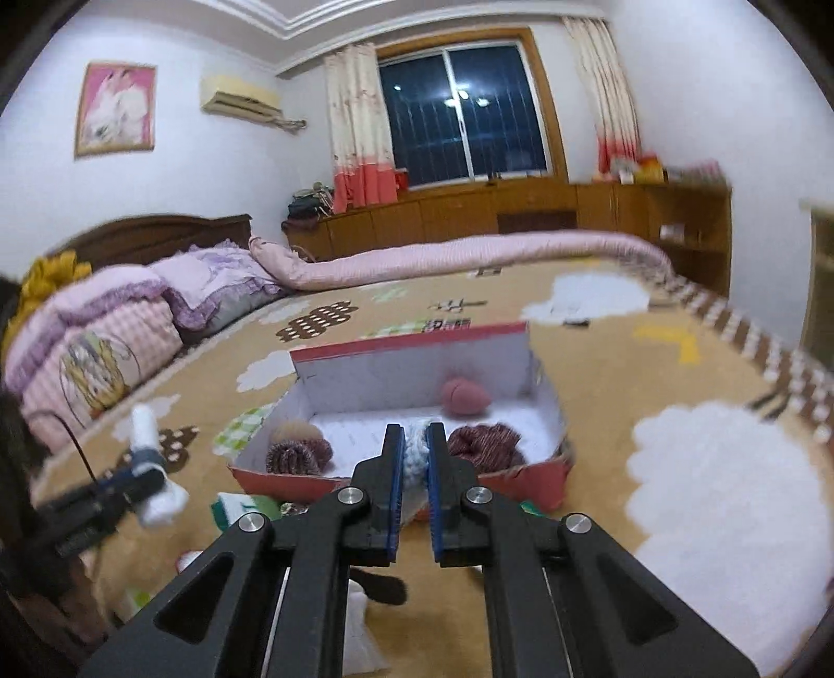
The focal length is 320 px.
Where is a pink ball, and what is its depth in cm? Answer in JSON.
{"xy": [463, 397], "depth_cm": 31.8}
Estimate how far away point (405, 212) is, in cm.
218.4
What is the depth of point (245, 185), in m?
1.906
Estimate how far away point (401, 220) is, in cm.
221.3
